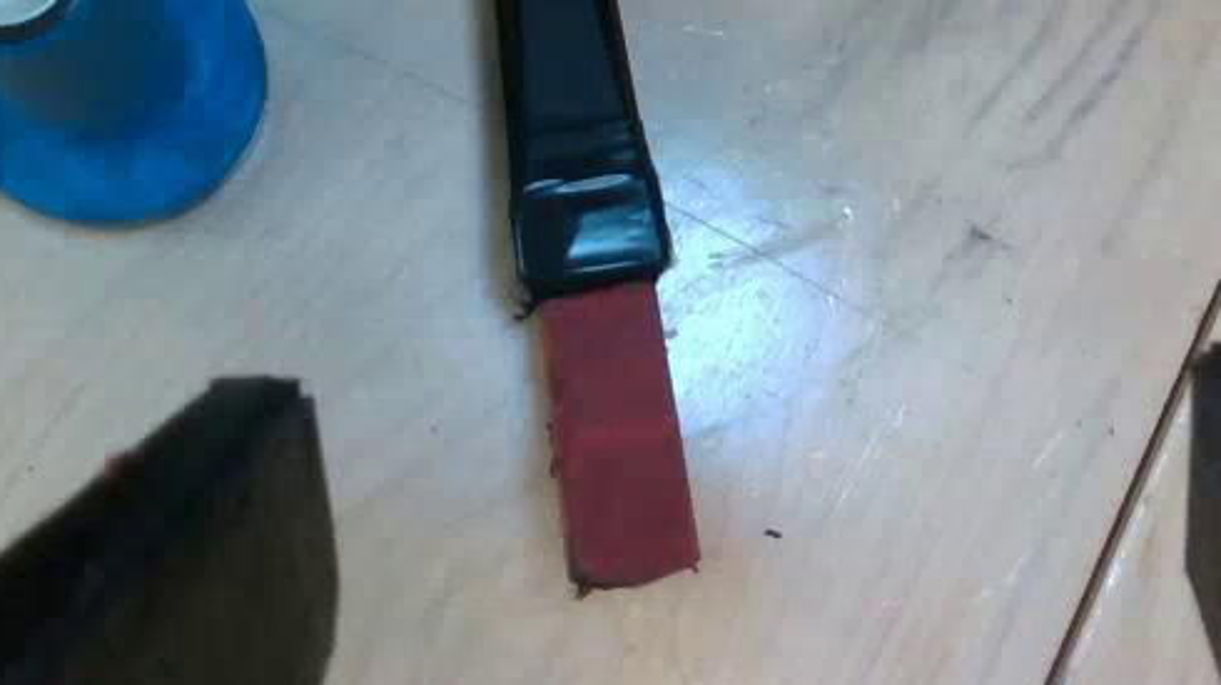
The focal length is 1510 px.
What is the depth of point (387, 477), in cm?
25.6
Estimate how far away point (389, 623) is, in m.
0.25
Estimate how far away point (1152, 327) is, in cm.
28.4
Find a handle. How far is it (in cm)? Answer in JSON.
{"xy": [584, 180], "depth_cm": 24.4}
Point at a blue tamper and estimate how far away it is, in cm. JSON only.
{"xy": [100, 48], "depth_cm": 21.0}
